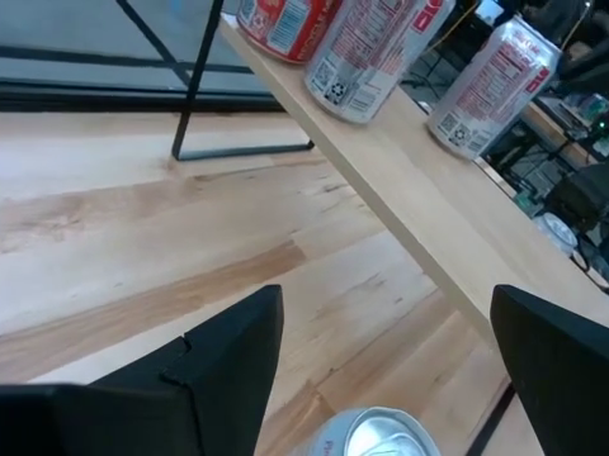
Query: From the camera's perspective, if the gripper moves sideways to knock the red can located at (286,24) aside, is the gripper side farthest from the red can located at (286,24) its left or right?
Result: Right
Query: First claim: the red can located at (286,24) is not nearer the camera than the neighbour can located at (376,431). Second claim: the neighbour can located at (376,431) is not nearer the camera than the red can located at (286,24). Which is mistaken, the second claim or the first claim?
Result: The second claim
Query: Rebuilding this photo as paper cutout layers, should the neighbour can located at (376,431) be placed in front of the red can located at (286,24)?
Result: Yes
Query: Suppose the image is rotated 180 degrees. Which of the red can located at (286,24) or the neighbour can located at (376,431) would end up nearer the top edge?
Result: The neighbour can
